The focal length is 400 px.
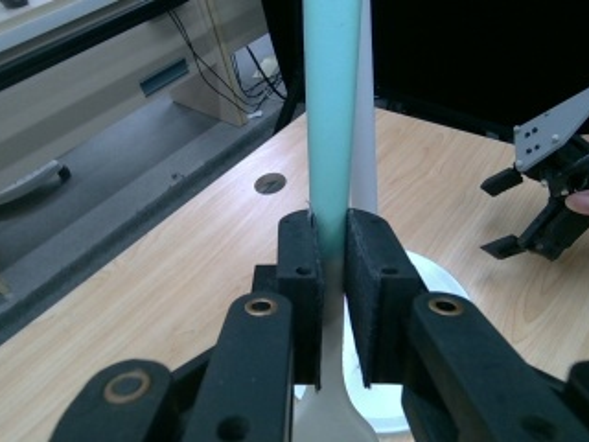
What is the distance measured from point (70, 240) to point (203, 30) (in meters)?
0.956

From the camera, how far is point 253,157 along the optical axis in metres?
0.663

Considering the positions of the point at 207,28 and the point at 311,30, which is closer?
the point at 311,30

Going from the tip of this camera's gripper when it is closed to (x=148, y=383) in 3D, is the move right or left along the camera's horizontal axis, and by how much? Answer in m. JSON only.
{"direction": "left", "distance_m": 0.028}

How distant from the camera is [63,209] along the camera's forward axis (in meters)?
1.654

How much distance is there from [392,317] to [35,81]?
4.747ft

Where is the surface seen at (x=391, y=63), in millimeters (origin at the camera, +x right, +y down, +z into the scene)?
(371, -606, 1538)

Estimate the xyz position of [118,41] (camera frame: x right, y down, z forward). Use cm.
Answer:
(-58.9, -60.2, 132.3)

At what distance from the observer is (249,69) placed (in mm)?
2166

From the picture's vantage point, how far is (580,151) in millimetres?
341

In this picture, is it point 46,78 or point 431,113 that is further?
point 431,113

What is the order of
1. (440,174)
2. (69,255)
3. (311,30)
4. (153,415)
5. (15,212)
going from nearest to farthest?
(153,415) < (311,30) < (440,174) < (69,255) < (15,212)

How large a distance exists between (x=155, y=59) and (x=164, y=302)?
1.237 metres

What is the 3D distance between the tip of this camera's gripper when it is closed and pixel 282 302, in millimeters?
44

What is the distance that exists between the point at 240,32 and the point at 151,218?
2.783ft

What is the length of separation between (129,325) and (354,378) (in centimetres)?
27.2

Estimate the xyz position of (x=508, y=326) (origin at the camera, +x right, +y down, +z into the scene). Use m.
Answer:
(0.211, 0.104, 0.394)

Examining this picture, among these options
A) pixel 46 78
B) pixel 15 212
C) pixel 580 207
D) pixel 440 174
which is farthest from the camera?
pixel 15 212

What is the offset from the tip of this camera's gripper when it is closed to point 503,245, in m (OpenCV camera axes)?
(0.201, 0.017, 0.287)

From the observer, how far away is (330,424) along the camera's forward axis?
0.131 metres

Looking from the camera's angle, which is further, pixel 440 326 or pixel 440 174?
pixel 440 174

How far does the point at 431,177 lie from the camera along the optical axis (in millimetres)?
557

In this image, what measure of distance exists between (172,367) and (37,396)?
15.3 centimetres

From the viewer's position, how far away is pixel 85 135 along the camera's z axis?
1.375m

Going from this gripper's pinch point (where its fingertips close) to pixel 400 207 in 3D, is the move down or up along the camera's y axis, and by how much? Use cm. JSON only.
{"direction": "up", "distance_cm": 2.6}

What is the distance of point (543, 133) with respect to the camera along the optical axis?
348 millimetres

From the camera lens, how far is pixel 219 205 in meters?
0.595
